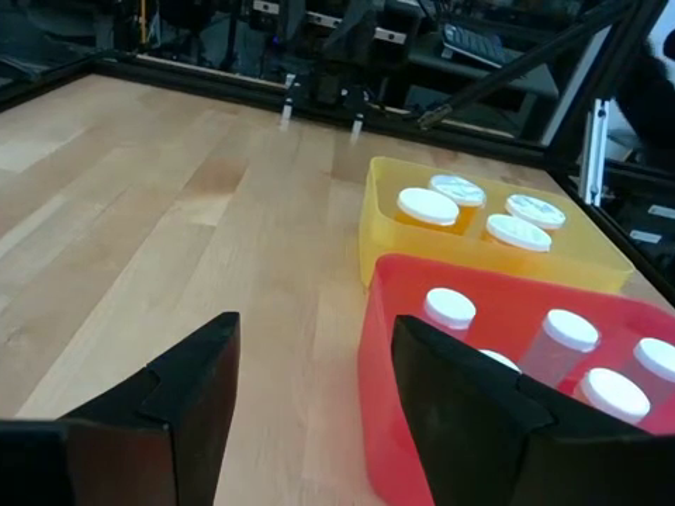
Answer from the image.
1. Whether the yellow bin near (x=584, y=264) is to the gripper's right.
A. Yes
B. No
A.
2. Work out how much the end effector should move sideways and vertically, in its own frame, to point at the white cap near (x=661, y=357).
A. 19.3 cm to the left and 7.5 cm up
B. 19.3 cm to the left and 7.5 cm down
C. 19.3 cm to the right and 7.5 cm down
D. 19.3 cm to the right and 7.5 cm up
C.
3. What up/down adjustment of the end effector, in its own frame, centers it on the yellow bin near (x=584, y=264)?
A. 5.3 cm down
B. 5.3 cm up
A.
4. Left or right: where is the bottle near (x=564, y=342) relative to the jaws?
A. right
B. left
A.
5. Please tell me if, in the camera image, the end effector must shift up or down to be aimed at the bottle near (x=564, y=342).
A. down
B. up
A.
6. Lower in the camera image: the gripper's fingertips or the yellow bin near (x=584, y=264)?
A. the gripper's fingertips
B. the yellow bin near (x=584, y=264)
A.
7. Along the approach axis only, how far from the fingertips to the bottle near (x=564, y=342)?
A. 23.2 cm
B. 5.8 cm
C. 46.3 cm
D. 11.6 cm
D.
